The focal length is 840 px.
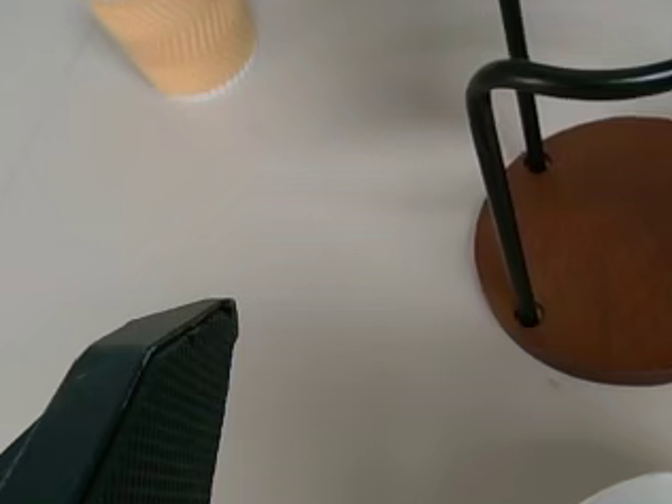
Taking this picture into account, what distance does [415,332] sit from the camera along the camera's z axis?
0.29 m

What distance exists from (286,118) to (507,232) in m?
0.17

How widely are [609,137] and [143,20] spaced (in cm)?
19.3

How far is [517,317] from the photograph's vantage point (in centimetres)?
27.0

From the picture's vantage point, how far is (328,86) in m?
0.37

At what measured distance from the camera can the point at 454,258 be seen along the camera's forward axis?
12.01 inches

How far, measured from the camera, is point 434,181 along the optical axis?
0.33m

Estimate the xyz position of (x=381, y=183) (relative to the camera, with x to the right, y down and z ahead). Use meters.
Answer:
(0.019, -0.027, 0.334)

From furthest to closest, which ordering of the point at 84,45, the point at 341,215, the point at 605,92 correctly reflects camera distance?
the point at 84,45, the point at 341,215, the point at 605,92

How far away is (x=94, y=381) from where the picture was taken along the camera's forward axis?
0.08 m

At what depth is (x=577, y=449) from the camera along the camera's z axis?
255mm

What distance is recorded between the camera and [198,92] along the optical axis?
39.1 cm

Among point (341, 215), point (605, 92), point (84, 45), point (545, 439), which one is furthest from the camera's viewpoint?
point (84, 45)

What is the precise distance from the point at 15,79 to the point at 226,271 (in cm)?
18.4

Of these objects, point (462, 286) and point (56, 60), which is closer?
point (462, 286)

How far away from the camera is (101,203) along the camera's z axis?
1.223ft

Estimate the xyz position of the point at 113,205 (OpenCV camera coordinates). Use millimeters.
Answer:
(-95, -20, 370)

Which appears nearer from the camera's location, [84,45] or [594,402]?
[594,402]

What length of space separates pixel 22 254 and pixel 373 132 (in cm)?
15.9

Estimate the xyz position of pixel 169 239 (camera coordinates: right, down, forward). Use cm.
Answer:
(-6.8, -0.5, 35.0)

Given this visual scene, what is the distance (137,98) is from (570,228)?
21.9 cm
